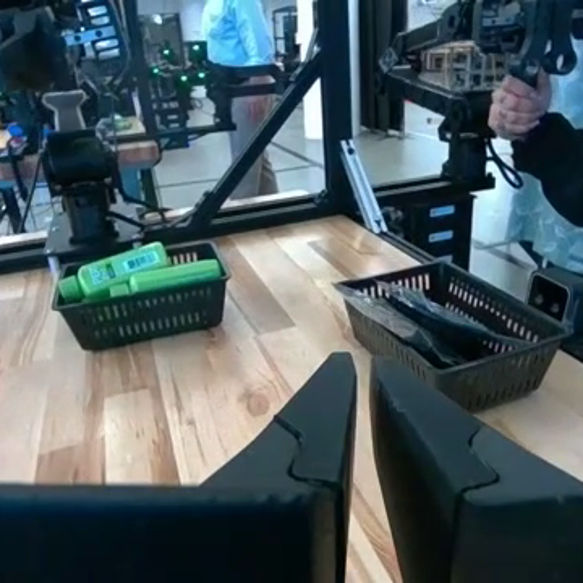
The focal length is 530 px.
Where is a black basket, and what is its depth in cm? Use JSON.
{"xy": [115, 323], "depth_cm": 47.7}
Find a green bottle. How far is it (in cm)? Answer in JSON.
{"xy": [86, 285], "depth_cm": 47.5}
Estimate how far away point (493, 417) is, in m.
0.36
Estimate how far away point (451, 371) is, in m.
0.33
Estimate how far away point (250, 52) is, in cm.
197.7
